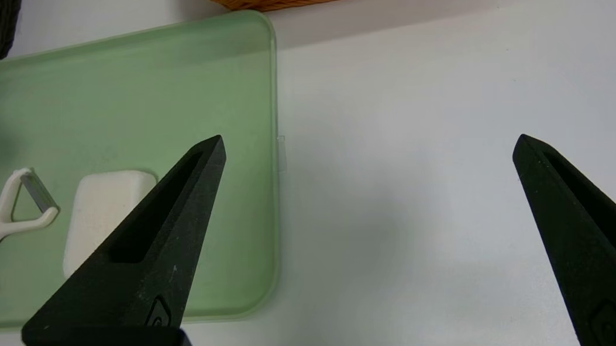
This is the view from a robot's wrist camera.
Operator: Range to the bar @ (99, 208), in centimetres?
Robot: Roughly 31.4cm from the viewpoint.
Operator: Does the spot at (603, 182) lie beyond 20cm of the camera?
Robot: Yes.
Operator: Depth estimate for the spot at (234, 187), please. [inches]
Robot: The spot at (234, 187) sits about 12.5in away.
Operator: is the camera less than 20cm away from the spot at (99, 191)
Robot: No.
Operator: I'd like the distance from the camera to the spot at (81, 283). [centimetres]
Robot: The depth is 6.9cm.
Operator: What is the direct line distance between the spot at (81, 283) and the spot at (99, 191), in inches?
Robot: Roughly 11.0in in a straight line.
